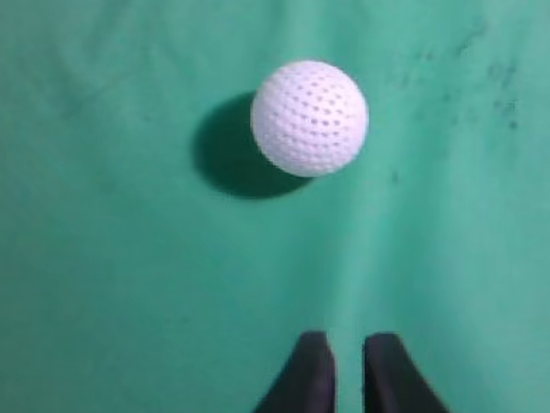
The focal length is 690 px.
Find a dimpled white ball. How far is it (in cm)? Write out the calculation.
Location: (310, 109)
Edge pixels: (268, 77), (351, 160)
Span in pixels = sqrt((351 - 268)^2 + (160 - 77)^2) = 117 px
Real span: about 3.9 cm
Depth = focal length * real span / span in pixels = 690 * 3.9 / 117 = 23.0 cm
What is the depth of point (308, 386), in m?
0.094
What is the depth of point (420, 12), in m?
0.277
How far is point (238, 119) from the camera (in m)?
0.262
